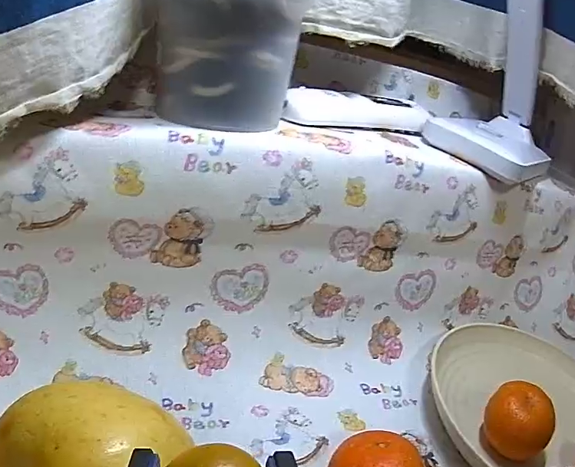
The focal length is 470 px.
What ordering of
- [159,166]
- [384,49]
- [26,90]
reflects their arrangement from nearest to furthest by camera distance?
[26,90]
[159,166]
[384,49]

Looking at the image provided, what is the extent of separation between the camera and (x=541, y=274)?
0.38 meters

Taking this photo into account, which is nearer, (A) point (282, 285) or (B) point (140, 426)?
(B) point (140, 426)

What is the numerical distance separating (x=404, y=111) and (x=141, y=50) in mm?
194

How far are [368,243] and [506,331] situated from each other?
161 millimetres

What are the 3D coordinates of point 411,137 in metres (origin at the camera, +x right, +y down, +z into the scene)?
(0.095, -0.076, 0.350)

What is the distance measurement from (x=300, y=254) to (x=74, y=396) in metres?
0.18

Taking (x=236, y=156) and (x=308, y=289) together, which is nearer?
(x=236, y=156)

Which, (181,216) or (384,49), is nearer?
(181,216)

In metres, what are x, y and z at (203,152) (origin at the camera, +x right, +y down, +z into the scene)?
(-0.043, -0.043, 0.245)

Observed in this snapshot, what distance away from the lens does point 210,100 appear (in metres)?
0.25

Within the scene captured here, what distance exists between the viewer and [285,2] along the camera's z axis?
236 millimetres

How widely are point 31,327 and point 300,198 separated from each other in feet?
0.57

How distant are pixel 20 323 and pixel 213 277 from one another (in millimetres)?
118

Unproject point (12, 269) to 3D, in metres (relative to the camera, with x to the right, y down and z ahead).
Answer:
(-0.151, 0.014, 0.229)

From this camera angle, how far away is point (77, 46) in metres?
0.20

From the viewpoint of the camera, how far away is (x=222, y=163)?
25.0 cm

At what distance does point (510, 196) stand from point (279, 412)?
0.24 m

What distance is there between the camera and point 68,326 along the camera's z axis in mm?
250

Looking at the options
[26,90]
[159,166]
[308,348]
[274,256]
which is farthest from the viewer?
[308,348]

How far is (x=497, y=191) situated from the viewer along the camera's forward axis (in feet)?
1.08

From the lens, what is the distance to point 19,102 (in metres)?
0.19

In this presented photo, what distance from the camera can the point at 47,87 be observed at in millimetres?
194
